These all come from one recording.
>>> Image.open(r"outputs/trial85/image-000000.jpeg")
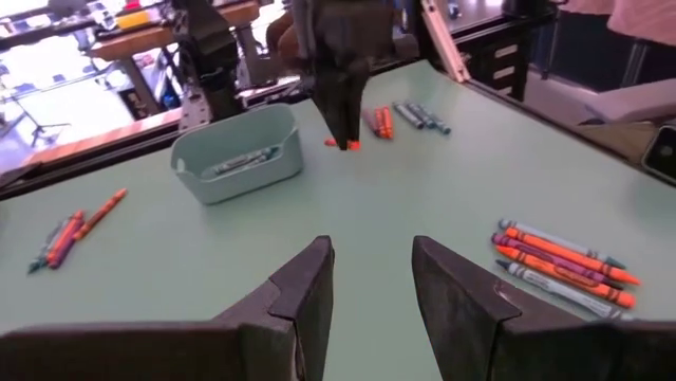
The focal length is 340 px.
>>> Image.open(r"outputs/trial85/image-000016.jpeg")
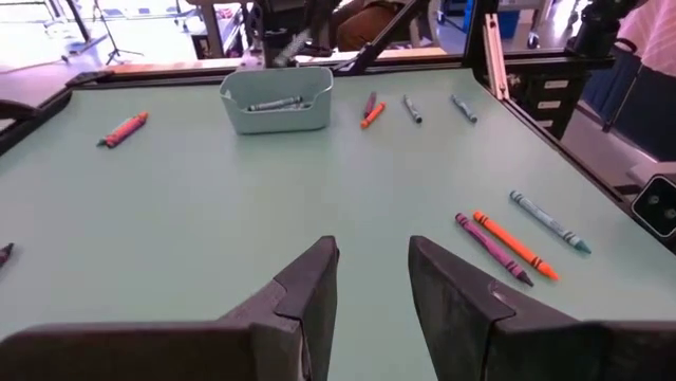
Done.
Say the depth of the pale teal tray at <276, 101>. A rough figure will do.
528 millimetres

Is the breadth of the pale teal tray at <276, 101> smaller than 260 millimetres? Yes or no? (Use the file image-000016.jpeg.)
yes

